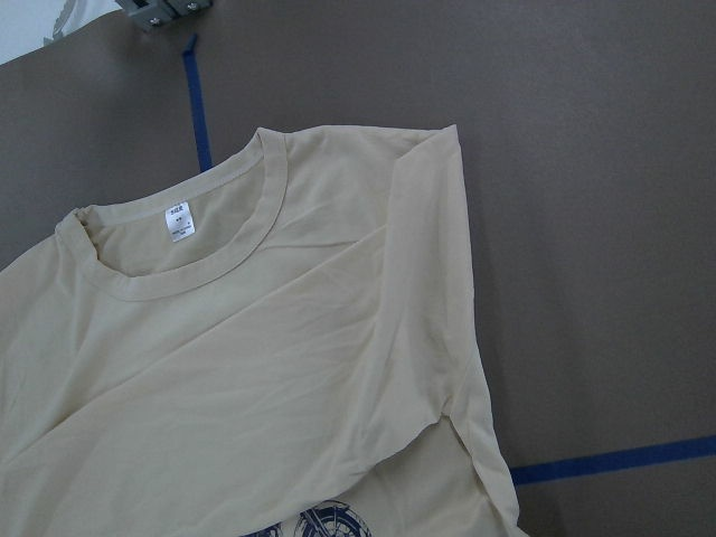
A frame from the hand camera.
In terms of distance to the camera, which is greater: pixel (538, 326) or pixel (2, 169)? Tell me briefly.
I think pixel (2, 169).
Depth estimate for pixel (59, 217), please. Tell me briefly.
About 415 millimetres from the camera.
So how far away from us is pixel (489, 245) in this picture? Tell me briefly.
Maybe 323 millimetres.
